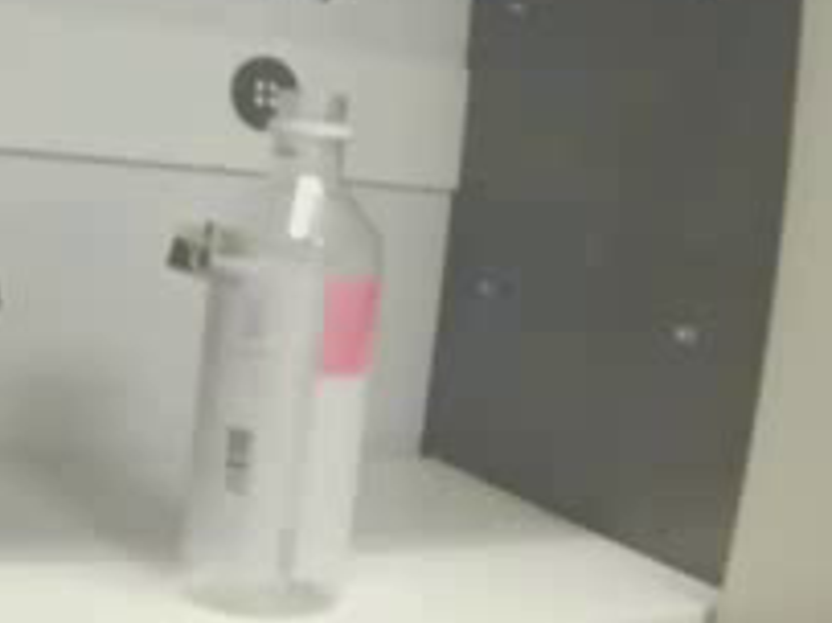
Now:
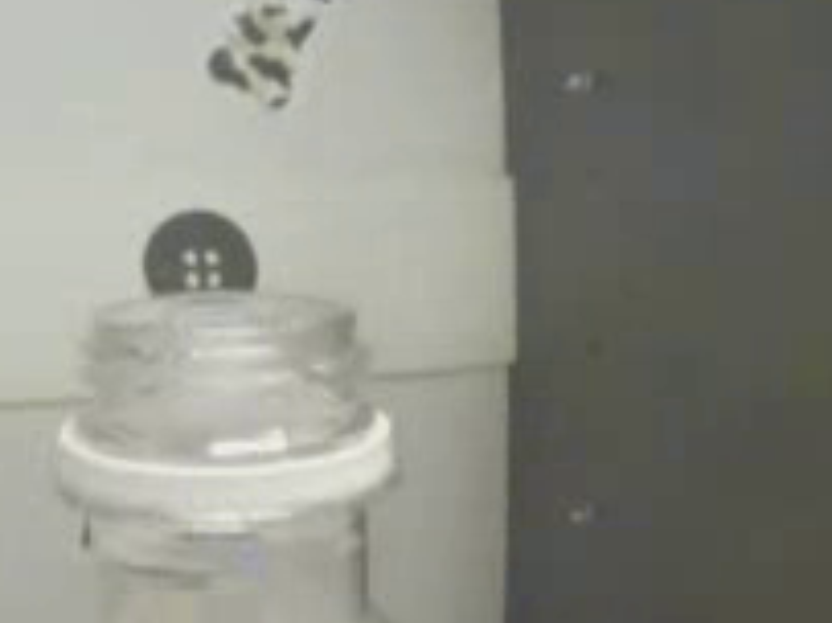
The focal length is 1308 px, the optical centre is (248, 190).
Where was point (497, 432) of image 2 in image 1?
[442, 233]
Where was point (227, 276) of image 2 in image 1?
[283, 101]
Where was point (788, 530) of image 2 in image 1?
[604, 274]
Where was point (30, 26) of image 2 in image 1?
out of view
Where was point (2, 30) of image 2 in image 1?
out of view
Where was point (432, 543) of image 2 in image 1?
[384, 298]
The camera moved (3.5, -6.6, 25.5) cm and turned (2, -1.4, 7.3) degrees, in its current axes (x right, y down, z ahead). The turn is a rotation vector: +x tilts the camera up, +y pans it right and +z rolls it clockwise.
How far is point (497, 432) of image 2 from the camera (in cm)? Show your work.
In image 1: (442, 233)
Lens distortion: too large to triangulate
Estimated depth ≈ 47.4 cm
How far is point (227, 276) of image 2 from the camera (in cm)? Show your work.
In image 1: (283, 101)
Lens distortion: too large to triangulate
Estimated depth ≈ 43.7 cm
